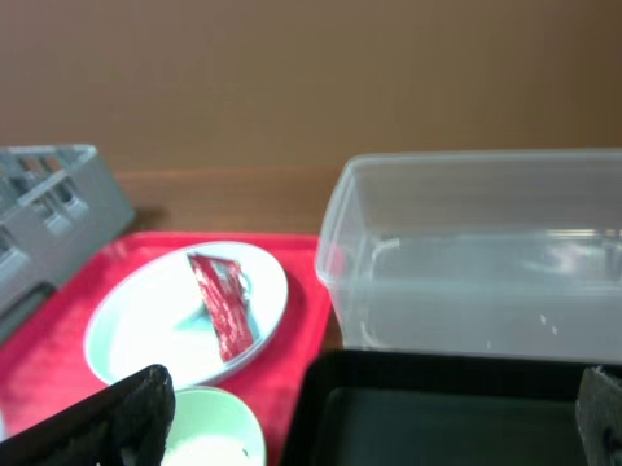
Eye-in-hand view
**Question:** In a straight line, how far is the black tray seen at <397, 408> from the fingertips? In centimetres, please. Roughly is fine. Format: JSON
**Answer:** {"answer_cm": 24}

